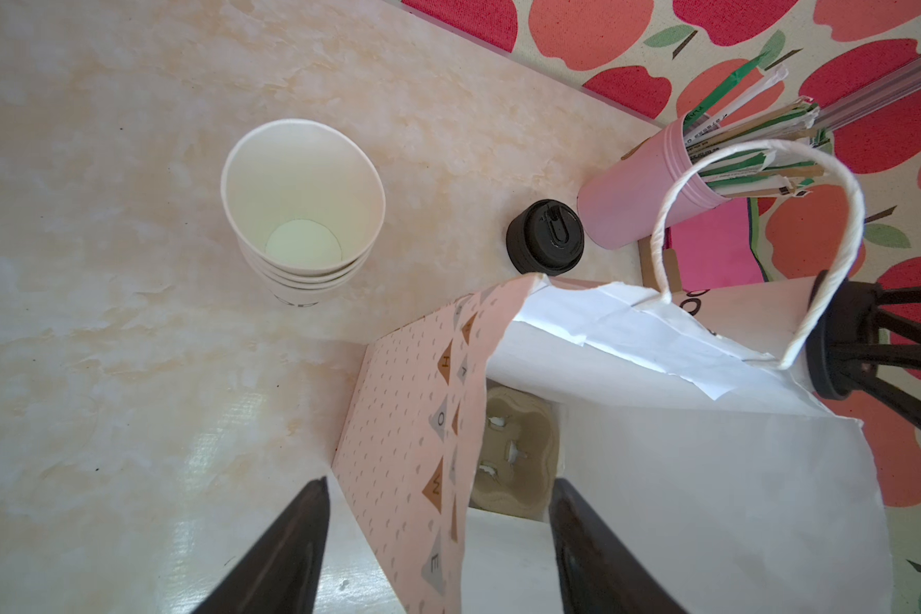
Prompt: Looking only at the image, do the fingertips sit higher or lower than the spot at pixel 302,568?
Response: Higher

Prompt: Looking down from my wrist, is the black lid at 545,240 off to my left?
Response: No

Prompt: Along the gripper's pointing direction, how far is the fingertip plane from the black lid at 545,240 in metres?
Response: About 0.322 m

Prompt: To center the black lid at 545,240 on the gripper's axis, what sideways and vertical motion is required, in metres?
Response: 0.122 m right and 0.040 m down

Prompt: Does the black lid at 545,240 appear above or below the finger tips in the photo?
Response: Above

